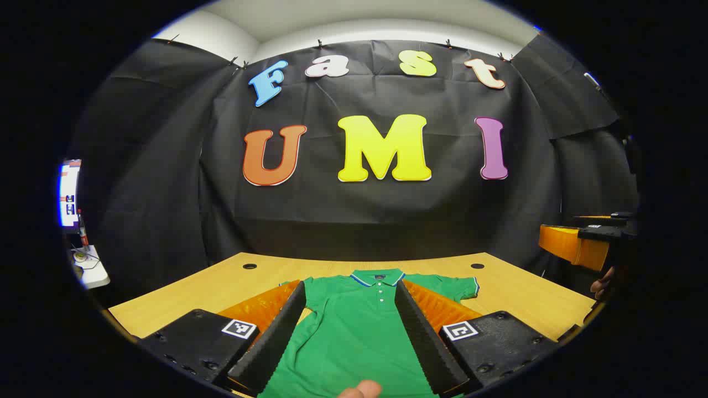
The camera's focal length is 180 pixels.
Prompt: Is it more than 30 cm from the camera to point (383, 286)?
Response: yes

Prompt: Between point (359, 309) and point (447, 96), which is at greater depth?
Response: point (447, 96)

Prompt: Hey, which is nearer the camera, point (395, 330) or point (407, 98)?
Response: point (395, 330)

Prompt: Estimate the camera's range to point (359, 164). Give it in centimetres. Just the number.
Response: 63.4

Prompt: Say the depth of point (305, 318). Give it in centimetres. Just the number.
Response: 30.2

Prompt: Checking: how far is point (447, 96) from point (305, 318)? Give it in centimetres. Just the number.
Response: 106.4

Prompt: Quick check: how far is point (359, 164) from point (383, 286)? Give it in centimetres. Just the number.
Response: 47.0

